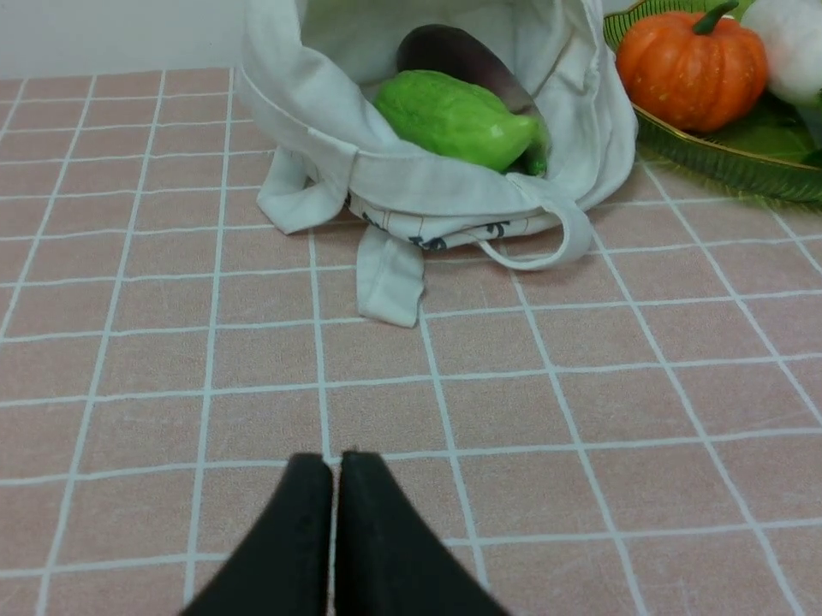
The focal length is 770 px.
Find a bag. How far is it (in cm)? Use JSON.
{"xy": [436, 202], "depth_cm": 34.1}
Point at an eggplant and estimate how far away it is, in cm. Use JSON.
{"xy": [439, 48], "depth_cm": 46.0}
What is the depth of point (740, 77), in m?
0.42
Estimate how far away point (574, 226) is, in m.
0.35
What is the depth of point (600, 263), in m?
0.38
